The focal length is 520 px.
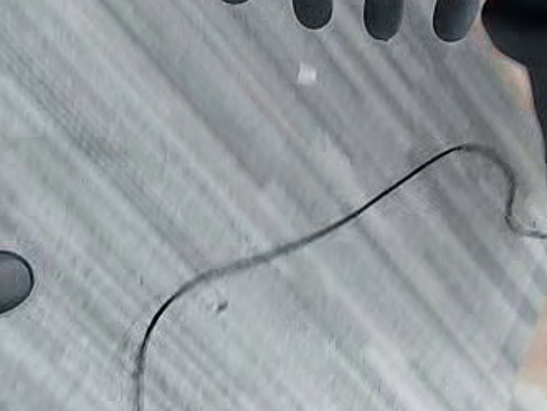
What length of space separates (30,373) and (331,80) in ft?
1.607

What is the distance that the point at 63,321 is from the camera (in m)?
0.575

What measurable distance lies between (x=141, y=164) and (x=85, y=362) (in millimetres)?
215

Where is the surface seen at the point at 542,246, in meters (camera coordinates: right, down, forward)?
(0.451, 0.070, 0.823)

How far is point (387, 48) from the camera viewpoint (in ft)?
2.491

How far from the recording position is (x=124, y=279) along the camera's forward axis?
598 millimetres

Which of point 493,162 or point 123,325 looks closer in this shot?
point 123,325

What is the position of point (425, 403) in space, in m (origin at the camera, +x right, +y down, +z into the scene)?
(0.209, 0.271, 0.709)

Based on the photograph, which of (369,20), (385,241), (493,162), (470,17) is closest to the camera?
(470,17)

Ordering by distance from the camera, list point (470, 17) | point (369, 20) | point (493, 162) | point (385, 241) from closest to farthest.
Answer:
1. point (470, 17)
2. point (369, 20)
3. point (385, 241)
4. point (493, 162)

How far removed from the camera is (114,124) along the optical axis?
61.2 centimetres

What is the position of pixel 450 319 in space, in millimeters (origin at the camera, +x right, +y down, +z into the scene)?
(258, 166, 740)

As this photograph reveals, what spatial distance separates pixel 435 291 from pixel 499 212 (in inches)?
7.24

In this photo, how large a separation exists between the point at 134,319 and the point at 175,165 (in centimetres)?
17.6

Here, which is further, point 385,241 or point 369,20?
point 385,241

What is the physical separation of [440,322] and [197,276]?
35.4 centimetres

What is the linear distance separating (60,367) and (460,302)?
51.9cm

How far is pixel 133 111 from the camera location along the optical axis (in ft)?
2.033

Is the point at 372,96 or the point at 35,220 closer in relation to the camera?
the point at 35,220

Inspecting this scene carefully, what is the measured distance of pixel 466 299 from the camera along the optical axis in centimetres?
75.5

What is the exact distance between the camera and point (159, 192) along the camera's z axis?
620mm

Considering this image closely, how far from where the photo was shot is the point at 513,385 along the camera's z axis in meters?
0.766

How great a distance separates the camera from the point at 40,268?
0.573 m
